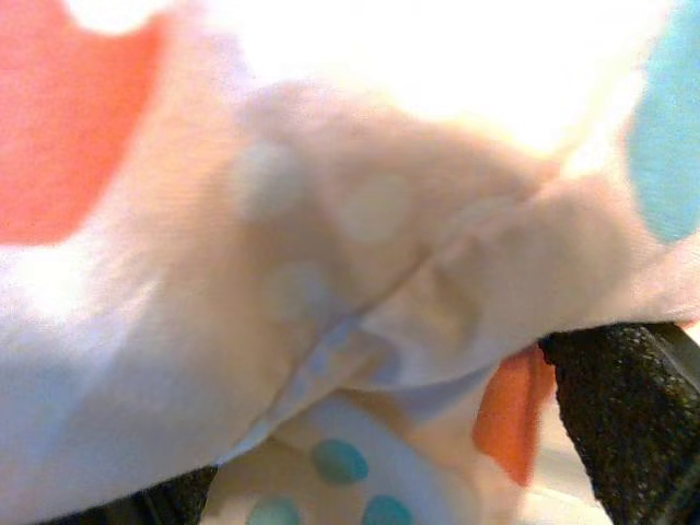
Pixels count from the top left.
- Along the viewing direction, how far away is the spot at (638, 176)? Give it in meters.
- approximately 0.061 m
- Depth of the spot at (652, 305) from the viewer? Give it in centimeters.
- approximately 6.6 cm
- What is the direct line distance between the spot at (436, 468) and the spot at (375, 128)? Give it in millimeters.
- approximately 77 mm
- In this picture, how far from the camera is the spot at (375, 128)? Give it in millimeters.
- approximately 57 mm
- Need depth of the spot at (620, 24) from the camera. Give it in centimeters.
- approximately 5.9 cm
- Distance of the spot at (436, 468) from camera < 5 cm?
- no
